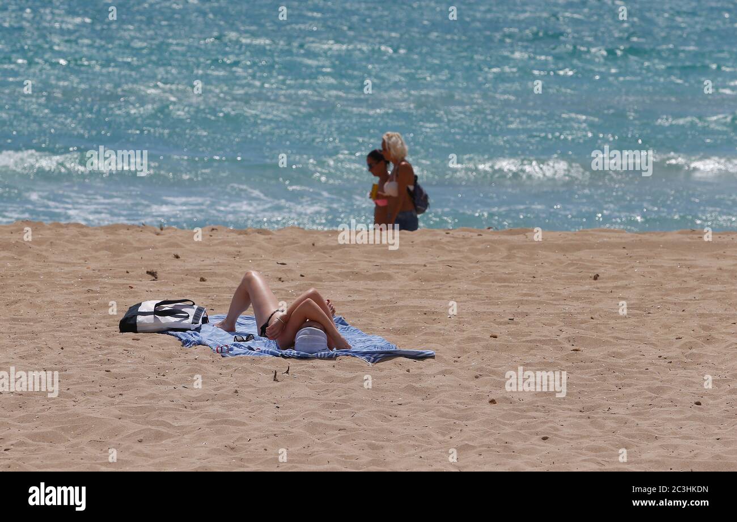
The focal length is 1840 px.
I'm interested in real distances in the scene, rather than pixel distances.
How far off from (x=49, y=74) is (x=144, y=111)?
4.38m

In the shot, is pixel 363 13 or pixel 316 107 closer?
pixel 316 107

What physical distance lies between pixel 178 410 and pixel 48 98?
28.6 m

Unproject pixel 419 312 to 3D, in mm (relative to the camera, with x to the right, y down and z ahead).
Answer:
(428, 430, 15352)

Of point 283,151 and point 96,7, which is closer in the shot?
point 283,151

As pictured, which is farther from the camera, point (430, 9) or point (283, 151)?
point (430, 9)

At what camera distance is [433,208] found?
94.4ft

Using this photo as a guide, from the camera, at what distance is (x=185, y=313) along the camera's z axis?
13852mm

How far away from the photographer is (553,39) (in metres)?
51.2

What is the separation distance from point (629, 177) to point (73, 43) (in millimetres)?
17074

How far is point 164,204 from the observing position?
2825 cm

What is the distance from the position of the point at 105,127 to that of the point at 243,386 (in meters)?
24.9

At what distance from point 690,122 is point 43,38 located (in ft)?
52.2

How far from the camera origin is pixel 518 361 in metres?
13.0

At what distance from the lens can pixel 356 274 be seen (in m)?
17.8

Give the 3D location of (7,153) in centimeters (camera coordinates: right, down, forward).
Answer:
(-628, -186, 3198)

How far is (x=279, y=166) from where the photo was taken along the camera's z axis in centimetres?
3241

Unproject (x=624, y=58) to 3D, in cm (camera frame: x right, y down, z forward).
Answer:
(693, -549, 4984)

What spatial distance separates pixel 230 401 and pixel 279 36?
3775cm

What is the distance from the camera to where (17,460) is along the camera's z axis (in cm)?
882

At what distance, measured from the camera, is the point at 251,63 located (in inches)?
1745
